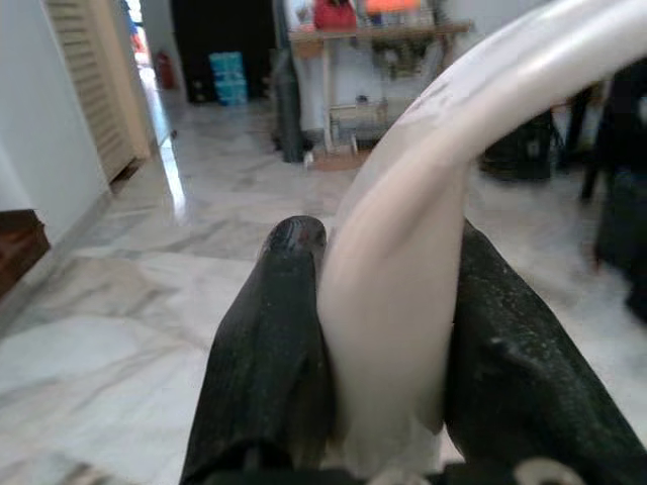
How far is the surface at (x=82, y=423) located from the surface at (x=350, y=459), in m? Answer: 1.071
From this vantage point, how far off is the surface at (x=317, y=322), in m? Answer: 0.061
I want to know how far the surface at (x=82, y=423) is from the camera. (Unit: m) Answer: 0.915
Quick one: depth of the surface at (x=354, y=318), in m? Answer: 0.060
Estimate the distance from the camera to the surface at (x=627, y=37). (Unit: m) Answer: 0.064
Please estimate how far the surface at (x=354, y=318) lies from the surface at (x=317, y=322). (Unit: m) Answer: 0.005
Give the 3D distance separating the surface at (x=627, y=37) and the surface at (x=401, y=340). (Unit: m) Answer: 0.059
